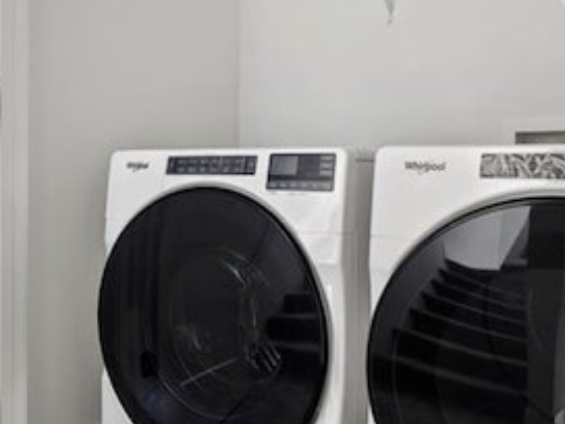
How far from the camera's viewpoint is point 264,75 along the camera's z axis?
7.95ft

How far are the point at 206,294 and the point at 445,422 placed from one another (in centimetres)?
57

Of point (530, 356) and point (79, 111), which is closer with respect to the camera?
point (530, 356)

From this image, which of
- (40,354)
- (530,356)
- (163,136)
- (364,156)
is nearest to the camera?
(530,356)

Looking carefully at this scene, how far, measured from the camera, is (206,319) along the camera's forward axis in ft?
4.92

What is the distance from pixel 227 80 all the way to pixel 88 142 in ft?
2.32

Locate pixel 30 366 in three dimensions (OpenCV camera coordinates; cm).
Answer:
(-68, 41, 175)

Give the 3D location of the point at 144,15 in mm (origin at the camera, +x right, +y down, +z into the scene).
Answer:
(-442, -622, 2058)

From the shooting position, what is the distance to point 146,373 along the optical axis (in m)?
1.58

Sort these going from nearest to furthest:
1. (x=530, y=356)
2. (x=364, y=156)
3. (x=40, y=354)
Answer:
(x=530, y=356), (x=364, y=156), (x=40, y=354)

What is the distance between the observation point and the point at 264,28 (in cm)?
242

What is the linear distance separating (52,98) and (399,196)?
1024mm

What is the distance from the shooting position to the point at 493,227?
117cm

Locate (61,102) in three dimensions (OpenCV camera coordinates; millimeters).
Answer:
(-618, -304, 1793)

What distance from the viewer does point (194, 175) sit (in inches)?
59.4

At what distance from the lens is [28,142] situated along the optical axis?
1.65 metres

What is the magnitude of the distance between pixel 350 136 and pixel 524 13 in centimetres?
63

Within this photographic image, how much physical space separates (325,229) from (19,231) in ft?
2.54

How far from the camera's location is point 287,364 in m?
1.38

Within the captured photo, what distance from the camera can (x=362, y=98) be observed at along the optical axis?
2.23m

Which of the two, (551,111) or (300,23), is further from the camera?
(300,23)

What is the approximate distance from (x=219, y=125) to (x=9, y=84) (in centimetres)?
94

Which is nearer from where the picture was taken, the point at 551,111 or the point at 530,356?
the point at 530,356
